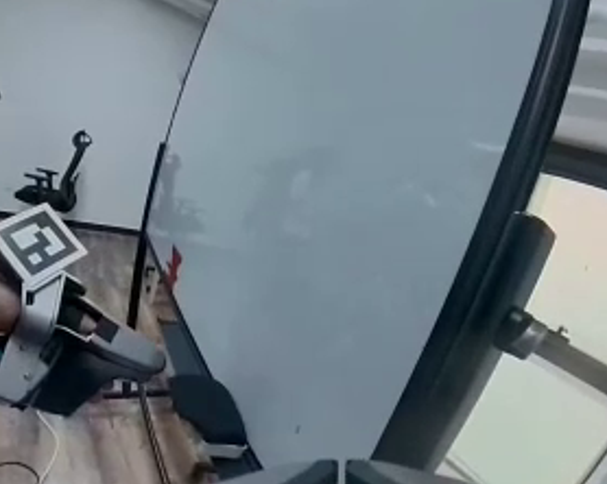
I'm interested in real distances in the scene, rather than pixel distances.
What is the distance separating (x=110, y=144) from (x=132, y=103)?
0.506 meters

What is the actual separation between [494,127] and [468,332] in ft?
0.402

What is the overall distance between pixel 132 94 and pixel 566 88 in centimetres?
417.7

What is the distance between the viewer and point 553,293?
1.288 metres

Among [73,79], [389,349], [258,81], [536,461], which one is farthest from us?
[73,79]

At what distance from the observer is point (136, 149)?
3.615 meters

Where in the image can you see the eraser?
[204,410]

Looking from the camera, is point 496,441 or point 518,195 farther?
point 496,441

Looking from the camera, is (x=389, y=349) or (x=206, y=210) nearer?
(x=389, y=349)

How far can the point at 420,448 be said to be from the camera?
6.41 inches

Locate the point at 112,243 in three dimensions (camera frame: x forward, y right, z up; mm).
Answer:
(3562, -2159, 45)

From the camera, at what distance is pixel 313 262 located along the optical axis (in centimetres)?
29.6

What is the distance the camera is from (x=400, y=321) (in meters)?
0.203

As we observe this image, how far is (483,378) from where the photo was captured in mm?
153

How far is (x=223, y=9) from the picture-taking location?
94.9cm

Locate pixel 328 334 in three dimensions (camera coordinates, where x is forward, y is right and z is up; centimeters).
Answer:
(25.9, 2.0, -7.5)

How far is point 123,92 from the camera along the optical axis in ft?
11.164

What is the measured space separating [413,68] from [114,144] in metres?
4.031
